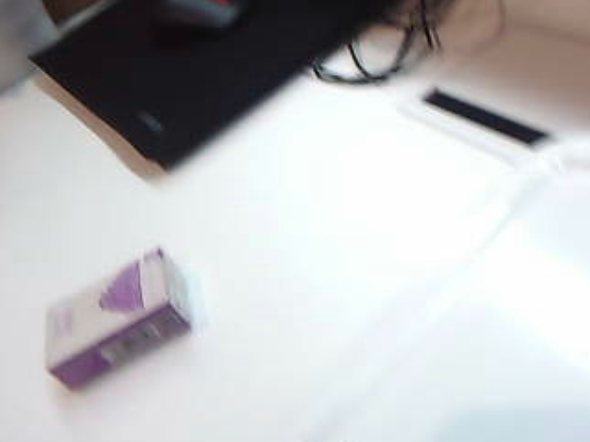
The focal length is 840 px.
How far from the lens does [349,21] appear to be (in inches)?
26.08

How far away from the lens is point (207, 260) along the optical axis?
53.6 centimetres

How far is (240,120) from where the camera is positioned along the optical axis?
650 mm

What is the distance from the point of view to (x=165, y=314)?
0.482 metres

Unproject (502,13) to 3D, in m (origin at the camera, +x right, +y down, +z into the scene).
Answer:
(0.150, -0.150, 0.587)

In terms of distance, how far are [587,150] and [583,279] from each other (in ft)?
0.306

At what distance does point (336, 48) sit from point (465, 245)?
0.282 meters

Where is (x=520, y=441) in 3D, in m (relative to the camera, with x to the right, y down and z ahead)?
(0.091, 0.089, 0.337)

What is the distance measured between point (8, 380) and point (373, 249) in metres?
0.239

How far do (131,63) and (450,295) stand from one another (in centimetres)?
45.8

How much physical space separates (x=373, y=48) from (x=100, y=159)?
24.3 centimetres

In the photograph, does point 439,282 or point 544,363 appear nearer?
point 544,363

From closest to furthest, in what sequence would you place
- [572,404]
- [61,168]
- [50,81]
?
[572,404]
[61,168]
[50,81]

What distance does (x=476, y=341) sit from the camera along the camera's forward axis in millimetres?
386

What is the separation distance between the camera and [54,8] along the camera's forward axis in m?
0.995

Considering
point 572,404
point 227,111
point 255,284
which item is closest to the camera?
point 572,404

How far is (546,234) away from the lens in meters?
0.412

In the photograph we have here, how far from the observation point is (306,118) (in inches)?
23.91

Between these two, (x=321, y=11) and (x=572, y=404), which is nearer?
(x=572, y=404)

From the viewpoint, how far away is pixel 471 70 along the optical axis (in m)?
0.552

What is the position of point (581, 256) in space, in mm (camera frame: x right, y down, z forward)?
(137, 18, 391)

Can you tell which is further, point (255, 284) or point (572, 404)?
point (255, 284)

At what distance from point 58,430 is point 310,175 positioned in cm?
20.7
